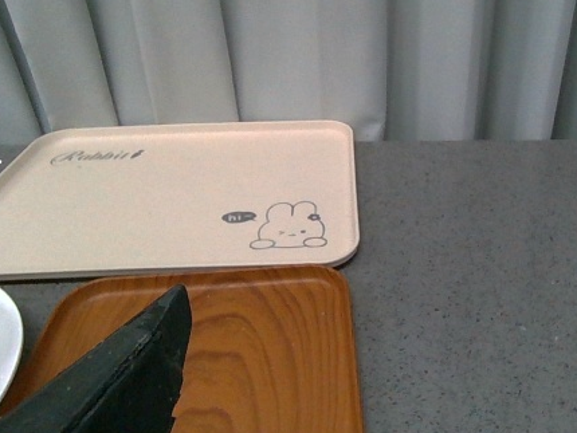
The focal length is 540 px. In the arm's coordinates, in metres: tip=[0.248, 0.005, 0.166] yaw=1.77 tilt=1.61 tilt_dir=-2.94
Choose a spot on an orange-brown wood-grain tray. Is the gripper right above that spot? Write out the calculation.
Orange-brown wood-grain tray: pixel (267, 413)
Where the gripper would land: below the image
Error right in the image ≈ -0.070 m
Error up in the image ≈ 0.144 m
Image right, in the arm's axes = (cos(yaw), sin(yaw)) = (cos(1.77), sin(1.77)) = (-0.198, 0.980)
Image up, in the arm's axes = (-sin(yaw), cos(yaw)) = (-0.980, -0.198)
Move = error right × image right + error up × image up = -0.070 × (-0.198, 0.980) + 0.144 × (-0.980, -0.198) = (-0.127, -0.097) m
New position = tip + move = (0.248, 0.005) + (-0.127, -0.097) = (0.121, -0.092) m
Distance to move = √((-0.127)² + (-0.097)²) = 0.160 m
Lined up (within 0.02 m)? 0.160 ≥ 0.02, so no
